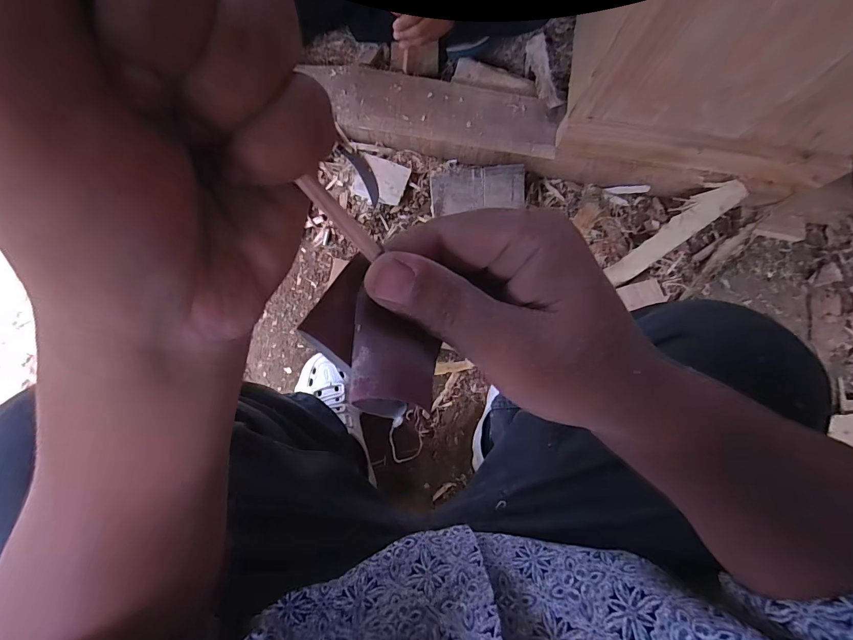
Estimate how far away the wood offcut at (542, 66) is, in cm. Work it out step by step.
Edges: (530, 38), (551, 109)
Actual span ≈ 14.0 cm
Span in pixels = sqrt((551 - 530)^2 + (109 - 38)^2) = 74 px
Focal length ≈ 410 px
Distance = focal length * actual span / span in pixels = 410 * 14.0 / 74 = 77.6 cm
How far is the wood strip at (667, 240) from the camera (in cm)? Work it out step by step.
Edges: (607, 277), (741, 182)
Actual span ≈ 29.2 cm
Span in pixels = sqrt((741 - 607)^2 + (277 - 182)^2) = 164 px
Distance = focal length * actual span / span in pixels = 410 * 29.2 / 164 = 73.0 cm
